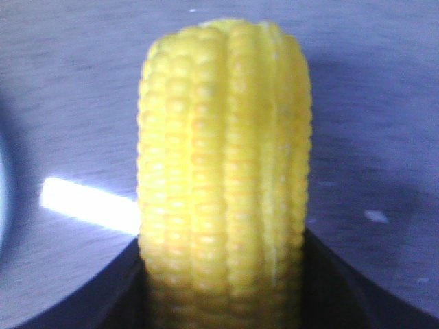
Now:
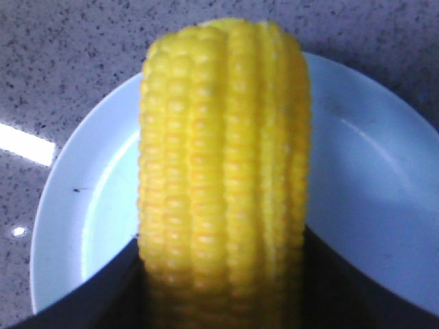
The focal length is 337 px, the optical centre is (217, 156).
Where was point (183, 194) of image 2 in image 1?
moved
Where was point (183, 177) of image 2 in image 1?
moved
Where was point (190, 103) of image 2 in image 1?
moved
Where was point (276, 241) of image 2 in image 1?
moved
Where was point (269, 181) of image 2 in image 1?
moved
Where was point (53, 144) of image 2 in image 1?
out of view
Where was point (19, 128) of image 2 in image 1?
out of view
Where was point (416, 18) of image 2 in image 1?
out of view
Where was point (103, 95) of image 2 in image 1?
out of view
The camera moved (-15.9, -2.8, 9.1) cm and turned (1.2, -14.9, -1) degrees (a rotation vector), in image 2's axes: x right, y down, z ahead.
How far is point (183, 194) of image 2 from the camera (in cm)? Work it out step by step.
Same point in image 1: it moved, so can't triangulate
Depth by eye ≈ 8.7 cm
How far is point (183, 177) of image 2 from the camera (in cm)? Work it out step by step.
Same point in image 1: it moved, so can't triangulate
Depth by eye ≈ 8.7 cm
